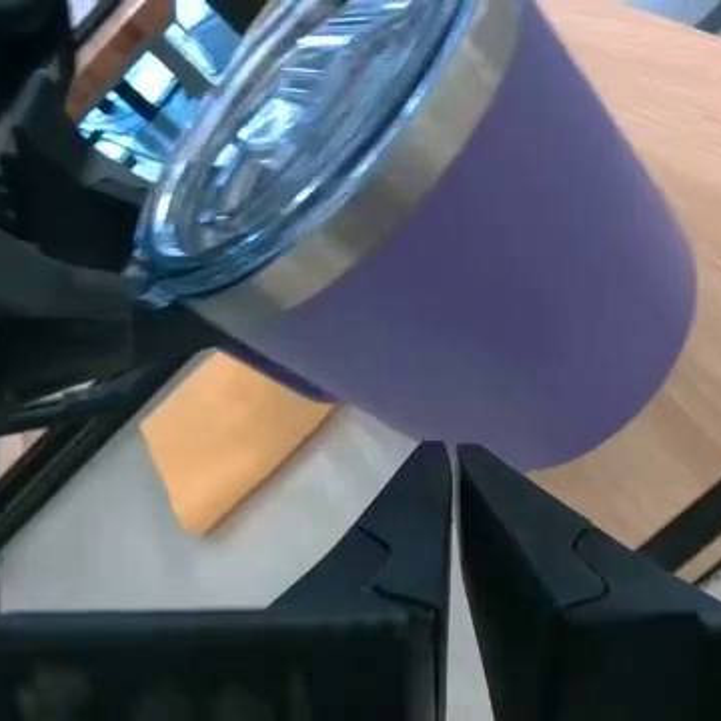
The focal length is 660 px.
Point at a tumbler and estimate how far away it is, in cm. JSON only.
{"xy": [411, 227], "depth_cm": 10.9}
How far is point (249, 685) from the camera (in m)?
0.03
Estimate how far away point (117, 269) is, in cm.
20.8
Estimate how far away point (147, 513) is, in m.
0.58
